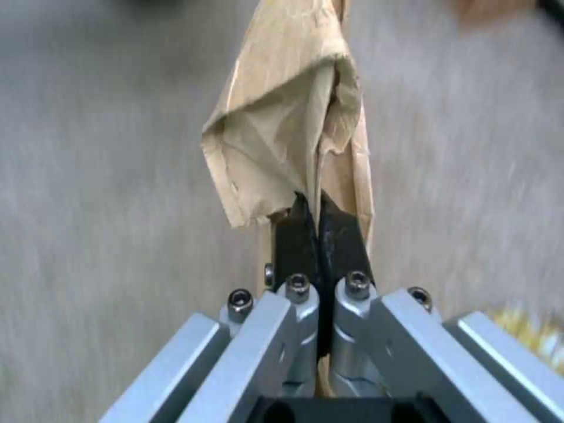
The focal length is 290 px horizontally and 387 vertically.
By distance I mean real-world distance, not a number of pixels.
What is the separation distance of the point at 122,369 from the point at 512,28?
920 mm

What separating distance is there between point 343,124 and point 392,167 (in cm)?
31.3

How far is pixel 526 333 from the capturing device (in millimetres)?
341

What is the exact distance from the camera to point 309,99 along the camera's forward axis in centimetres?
12.8

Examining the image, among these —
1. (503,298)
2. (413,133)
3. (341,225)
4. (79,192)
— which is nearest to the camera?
(341,225)

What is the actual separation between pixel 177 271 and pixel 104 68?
0.23m

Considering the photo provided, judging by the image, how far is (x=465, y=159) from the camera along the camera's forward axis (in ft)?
1.50

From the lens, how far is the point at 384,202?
385mm

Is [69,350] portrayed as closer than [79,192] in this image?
Yes

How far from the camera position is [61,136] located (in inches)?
12.20

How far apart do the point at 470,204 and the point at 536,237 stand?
0.11 metres

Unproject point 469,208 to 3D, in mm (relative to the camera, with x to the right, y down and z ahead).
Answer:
(275, -6, 418)

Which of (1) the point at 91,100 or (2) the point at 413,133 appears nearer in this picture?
(1) the point at 91,100

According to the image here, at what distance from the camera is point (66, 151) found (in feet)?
1.00

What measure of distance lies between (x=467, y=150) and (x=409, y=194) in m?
0.15

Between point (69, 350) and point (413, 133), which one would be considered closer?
point (69, 350)

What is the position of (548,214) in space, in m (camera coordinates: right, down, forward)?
(0.424, 0.000, 0.453)

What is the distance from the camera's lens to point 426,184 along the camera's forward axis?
1.364 feet

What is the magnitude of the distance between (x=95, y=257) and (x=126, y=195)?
0.06 metres

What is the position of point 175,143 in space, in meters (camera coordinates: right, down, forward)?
(-0.127, -0.064, 0.341)

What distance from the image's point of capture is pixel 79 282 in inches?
10.28

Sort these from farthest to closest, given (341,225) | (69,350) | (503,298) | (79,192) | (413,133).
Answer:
(413,133), (503,298), (79,192), (69,350), (341,225)

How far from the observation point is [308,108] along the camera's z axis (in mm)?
127
